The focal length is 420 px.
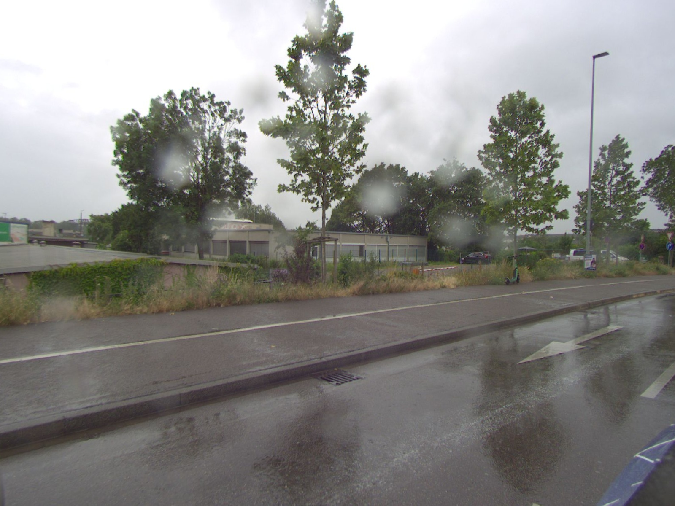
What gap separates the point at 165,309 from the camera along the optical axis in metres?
8.09

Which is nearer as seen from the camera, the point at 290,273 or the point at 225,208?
the point at 290,273

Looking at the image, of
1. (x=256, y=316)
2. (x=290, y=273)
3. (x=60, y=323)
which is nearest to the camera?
(x=60, y=323)

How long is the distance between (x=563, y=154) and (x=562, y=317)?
491 inches

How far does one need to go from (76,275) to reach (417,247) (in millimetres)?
54073

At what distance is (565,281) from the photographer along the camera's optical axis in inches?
770

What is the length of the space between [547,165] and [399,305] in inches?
557

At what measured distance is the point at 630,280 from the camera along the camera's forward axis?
846 inches

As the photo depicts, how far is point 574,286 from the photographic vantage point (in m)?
17.2

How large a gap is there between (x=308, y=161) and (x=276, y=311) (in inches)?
177

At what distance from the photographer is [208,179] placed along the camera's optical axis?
1379 inches

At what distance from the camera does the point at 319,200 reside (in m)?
13.4

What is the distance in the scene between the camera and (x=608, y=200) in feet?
97.1

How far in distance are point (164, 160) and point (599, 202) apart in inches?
1219

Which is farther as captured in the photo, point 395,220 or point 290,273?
point 395,220

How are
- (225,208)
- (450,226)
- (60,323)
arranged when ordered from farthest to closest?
1. (450,226)
2. (225,208)
3. (60,323)

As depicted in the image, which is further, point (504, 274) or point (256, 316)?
point (504, 274)

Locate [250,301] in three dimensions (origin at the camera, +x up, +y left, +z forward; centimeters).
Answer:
(-107, 200, 951)

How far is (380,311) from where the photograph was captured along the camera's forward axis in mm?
8994

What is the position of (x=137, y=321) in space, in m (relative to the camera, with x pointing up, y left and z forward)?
(-1.11, 3.36, 6.86)

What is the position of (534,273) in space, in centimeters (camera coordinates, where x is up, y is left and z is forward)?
(-91, -934, 2051)

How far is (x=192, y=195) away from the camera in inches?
1287

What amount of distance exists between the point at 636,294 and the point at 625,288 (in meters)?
1.47
